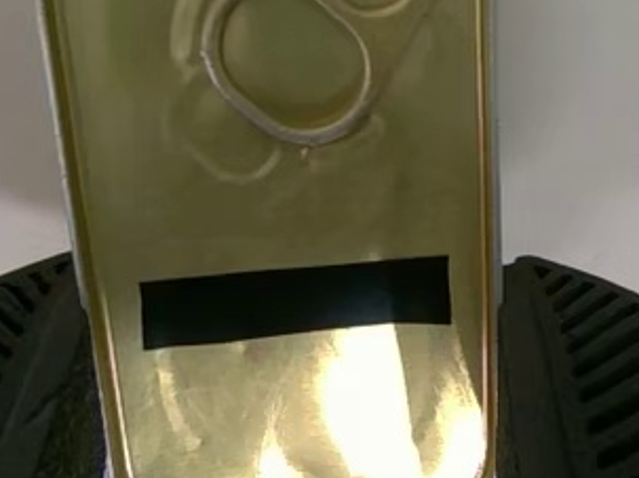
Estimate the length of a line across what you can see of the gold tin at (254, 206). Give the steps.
Real size ≈ 5.7 cm
Edges: (72, 218), (493, 192)
Size in pixels = √((493 − 72)² + (218 − 192)²) = 422 px
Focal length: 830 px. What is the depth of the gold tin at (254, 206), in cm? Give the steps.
Distance = focal length × real size ÷ size in pixels = 830 × 5.7 ÷ 422 = 11.2 cm
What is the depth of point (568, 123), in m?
0.151
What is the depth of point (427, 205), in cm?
11.1
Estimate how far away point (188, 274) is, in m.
0.112
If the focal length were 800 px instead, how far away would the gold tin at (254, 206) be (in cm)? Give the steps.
Distance = focal length × real size ÷ size in pixels = 800 × 5.7 ÷ 422 = 10.8 cm
